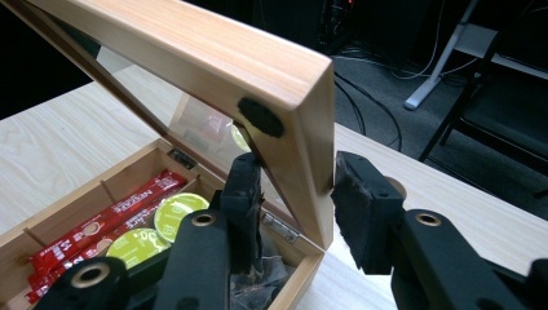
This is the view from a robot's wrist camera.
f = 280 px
The range from the camera to the point at (54, 162) is 394 millimeters.
The distance from the camera to the point at (57, 266) is 245 millimeters.
The distance from the camera to the point at (455, 78) is 1879 millimeters.
Between the point at (507, 226) and the point at (375, 88), the one more in the foreground is the point at (507, 226).
